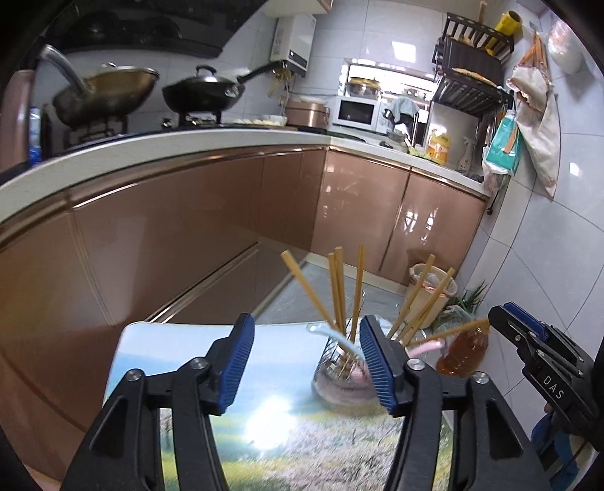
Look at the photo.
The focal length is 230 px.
Q: Estimate the true distance between the pale spoon at pixel <339, 340> and the surface at <173, 271>. (Unit: cm) Return JSON.
A: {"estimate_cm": 40.2}
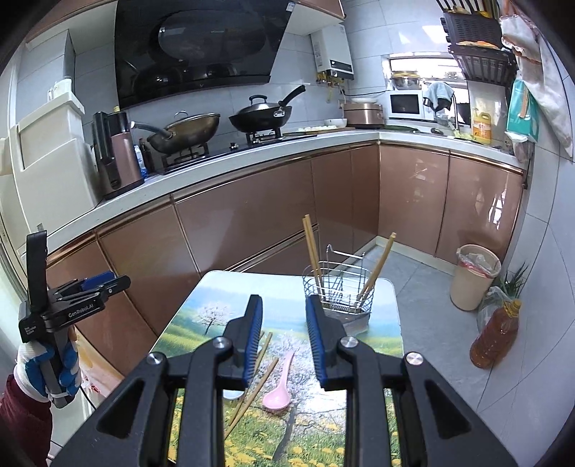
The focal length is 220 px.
Q: Estimate the true distance between the tabletop at pixel <201, 312> and the pink spoon at pixel <278, 389>. (Unit: cm) Return JSON.
A: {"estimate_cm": 31.4}
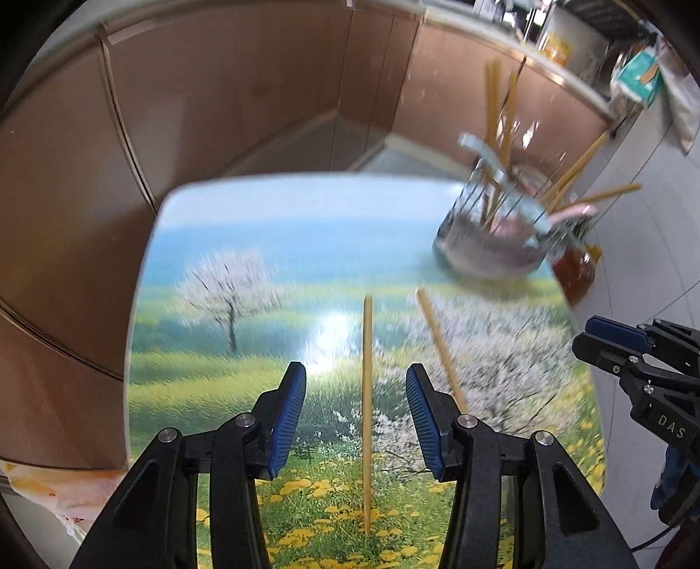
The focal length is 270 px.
Q: Estimate the true distance between the metal utensil holder at pixel <490, 236> and the landscape-print table at pixel <228, 245>. (Unit: cm) Return JSON.
A: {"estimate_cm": 29.2}
